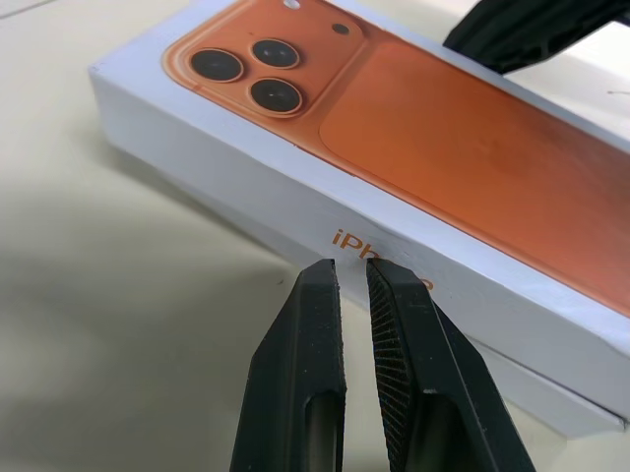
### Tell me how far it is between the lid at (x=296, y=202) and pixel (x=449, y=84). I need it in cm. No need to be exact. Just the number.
8

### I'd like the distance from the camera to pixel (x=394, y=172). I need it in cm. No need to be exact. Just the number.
10

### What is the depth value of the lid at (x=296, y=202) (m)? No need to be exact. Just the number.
0.10

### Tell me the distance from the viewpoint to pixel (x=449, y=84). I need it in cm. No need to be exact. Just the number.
13

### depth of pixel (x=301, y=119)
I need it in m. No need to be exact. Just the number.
0.10

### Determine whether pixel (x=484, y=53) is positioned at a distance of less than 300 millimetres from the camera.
Yes

